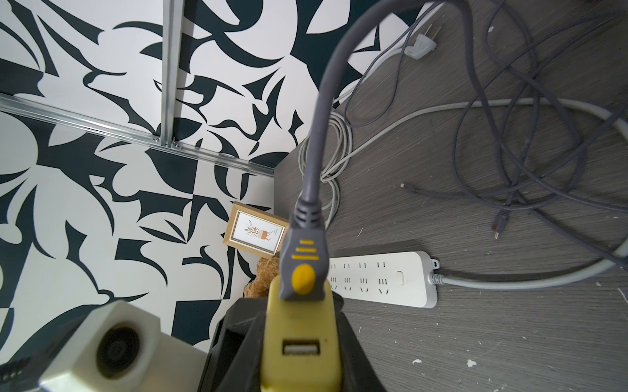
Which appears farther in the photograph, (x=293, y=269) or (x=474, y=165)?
(x=474, y=165)

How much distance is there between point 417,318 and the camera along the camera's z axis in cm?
33.5

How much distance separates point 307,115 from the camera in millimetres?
666

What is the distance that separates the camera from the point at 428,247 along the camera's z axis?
0.337 metres

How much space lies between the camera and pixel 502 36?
0.973 feet

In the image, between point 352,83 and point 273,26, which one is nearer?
point 273,26

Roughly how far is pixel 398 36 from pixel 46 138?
37.02 inches

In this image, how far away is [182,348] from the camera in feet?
0.435

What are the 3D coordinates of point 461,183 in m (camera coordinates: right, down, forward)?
(0.224, -0.019, 0.309)

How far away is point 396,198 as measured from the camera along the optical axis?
0.398 metres

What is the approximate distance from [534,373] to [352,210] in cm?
32.7

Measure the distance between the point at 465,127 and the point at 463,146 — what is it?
2.6cm

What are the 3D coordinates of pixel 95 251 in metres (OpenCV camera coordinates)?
(-0.565, 0.137, 0.599)

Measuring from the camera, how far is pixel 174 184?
755 mm

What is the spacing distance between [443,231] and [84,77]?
2.718ft

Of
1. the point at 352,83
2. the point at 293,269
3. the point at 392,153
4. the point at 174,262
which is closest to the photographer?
the point at 293,269

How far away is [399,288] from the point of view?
33.7 cm

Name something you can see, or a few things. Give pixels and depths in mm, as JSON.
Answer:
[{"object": "yellow-marked connector", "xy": [304, 268], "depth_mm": 72}]
